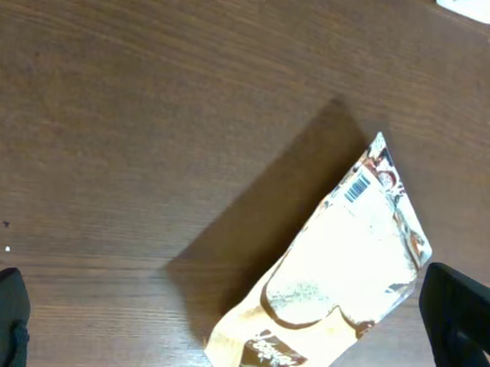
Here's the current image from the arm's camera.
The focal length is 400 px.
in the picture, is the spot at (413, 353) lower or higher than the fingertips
lower
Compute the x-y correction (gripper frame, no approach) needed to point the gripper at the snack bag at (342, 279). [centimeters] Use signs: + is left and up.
(-9.3, -16.5)
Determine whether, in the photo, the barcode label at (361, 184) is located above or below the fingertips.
above
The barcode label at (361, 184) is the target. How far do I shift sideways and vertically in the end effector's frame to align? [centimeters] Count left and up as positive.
(-10.9, -9.7)
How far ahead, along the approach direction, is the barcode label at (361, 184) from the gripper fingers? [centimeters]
20.6
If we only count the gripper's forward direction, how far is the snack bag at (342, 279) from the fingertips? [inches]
6.7
